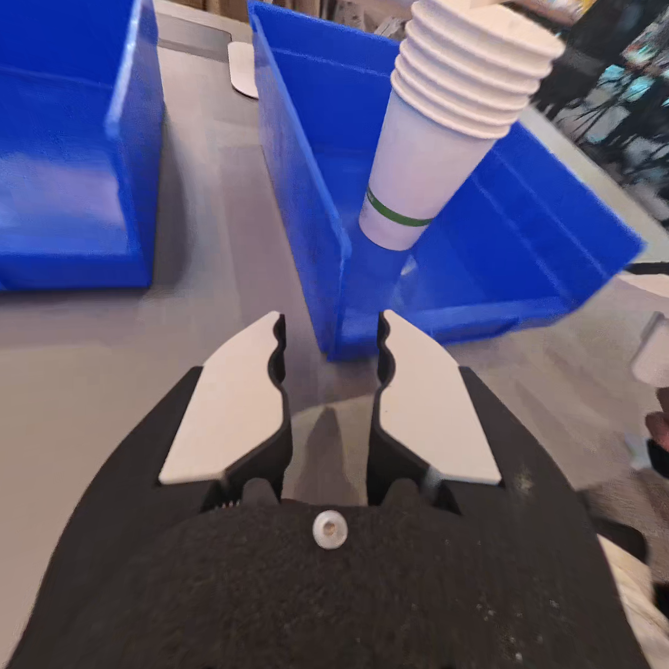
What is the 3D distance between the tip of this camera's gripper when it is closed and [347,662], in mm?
119

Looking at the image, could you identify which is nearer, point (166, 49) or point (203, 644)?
point (203, 644)

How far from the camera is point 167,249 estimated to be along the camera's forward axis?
209 millimetres

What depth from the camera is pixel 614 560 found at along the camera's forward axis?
0.287 meters

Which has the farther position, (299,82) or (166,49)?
(166,49)

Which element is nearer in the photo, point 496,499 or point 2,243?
point 496,499

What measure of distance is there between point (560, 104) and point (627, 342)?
10.320 feet

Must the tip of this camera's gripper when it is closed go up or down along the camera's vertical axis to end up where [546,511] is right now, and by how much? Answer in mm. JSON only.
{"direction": "down", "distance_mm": 44}

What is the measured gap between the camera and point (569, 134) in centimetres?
324.4

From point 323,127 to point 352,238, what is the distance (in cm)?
15.3

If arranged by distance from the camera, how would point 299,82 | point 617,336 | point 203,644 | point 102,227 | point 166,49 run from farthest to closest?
point 166,49 > point 617,336 > point 299,82 > point 102,227 > point 203,644

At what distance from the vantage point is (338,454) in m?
0.166

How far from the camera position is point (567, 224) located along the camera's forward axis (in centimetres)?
21.6

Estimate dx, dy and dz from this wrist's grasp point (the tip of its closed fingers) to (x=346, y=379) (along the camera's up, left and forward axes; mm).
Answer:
(-40, -10, 49)

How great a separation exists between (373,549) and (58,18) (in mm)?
444

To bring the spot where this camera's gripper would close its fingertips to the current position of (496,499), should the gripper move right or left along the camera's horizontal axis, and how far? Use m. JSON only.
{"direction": "right", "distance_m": 0.034}

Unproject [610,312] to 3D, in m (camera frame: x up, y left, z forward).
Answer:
(0.025, -0.311, 0.317)

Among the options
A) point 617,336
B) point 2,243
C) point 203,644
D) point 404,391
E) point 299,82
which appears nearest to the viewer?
point 203,644

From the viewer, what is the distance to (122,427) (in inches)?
5.73

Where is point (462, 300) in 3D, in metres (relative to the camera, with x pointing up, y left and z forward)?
(0.032, -0.119, 0.262)

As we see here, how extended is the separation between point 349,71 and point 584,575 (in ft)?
1.260

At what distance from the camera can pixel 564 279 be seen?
0.220 metres

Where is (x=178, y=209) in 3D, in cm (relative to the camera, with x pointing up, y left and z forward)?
(10.3, 12.8, 23.1)

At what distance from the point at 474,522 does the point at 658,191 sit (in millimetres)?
2923

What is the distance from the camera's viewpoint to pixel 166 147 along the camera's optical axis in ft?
0.874

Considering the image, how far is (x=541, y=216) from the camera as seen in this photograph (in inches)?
9.07

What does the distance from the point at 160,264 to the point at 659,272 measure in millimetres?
357
